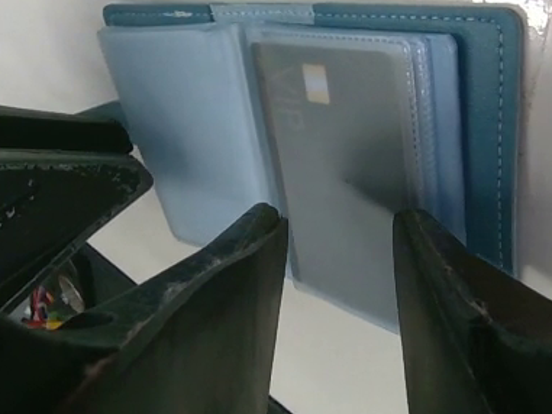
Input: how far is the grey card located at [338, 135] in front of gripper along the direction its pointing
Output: 2.0 cm
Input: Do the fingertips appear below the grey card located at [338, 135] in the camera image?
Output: yes
